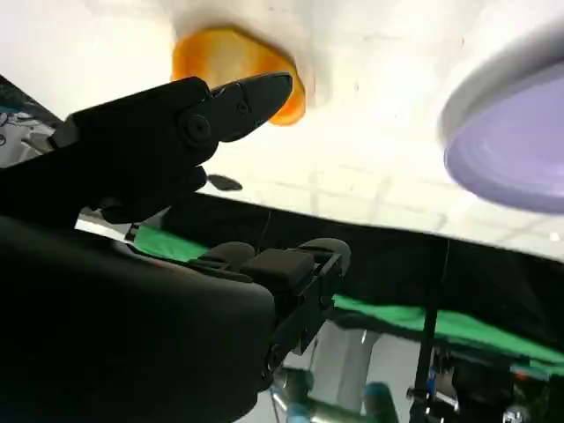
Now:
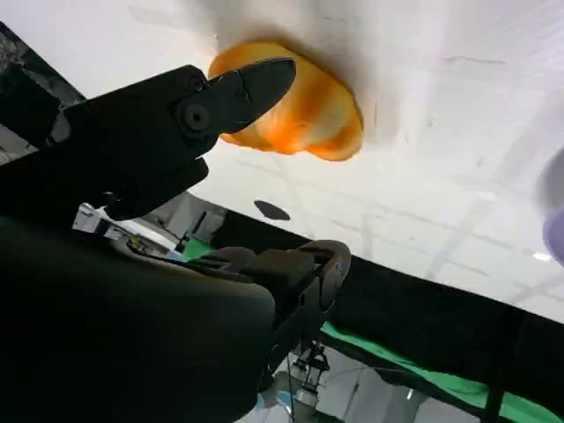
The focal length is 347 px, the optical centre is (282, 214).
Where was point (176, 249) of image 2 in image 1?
[126, 239]
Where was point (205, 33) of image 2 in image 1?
[162, 23]
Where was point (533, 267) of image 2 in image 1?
[446, 196]
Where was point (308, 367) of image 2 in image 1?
hidden
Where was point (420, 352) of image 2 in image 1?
[368, 292]
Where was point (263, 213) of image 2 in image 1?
[215, 187]
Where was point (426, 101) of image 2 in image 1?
[352, 70]
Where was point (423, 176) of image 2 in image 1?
[356, 131]
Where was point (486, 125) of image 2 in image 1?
[398, 85]
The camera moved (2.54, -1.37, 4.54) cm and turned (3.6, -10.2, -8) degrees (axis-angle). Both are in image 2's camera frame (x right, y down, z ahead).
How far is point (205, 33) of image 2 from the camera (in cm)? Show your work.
Same point in image 1: (162, 23)
Lens distortion: small
Corrected for the turn = (162, 23) rotated by (-3.6, 10.2, 8) degrees = (254, 47)
Shift in x = 254 - 205 = 49 px
Pixels from centre = 254 - 282 = -28 px
Depth = (focal length × move right - pixels from centre × move ahead) / shift = (347 × 2.54 - (-28) × 4.54) / 49 = (881.38 - (-127.12)) / 49 = 1008.5 / 49 = 20.6 cm
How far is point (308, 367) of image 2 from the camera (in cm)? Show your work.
Same point in image 1: hidden, so can't triangulate
Depth ≈ 105.7 cm
